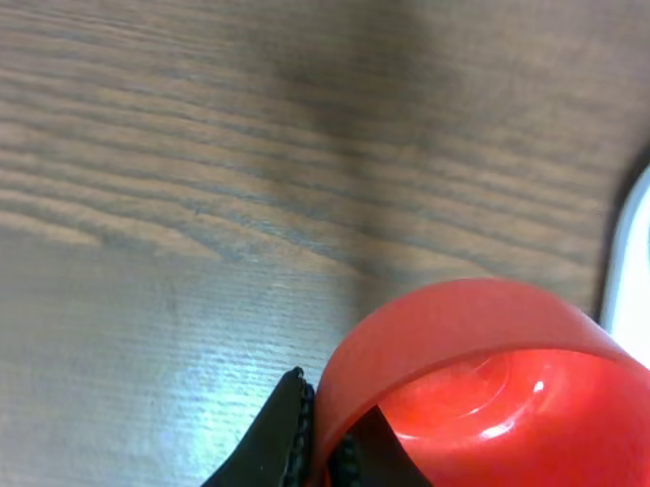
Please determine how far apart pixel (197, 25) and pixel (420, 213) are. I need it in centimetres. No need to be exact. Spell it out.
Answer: Fifteen centimetres
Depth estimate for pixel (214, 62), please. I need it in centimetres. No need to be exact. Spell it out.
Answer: Twenty-two centimetres
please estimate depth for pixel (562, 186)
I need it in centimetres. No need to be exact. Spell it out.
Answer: Twenty-three centimetres
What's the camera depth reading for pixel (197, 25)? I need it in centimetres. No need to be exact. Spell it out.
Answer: Twenty-two centimetres
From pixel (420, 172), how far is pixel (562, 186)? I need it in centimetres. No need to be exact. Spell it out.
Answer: Eight centimetres
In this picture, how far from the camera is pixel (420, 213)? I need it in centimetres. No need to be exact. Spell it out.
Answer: Twenty-two centimetres
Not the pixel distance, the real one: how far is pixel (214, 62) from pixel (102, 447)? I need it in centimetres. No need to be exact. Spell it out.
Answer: Twenty centimetres
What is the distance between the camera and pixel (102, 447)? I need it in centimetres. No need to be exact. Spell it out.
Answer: Twenty-two centimetres
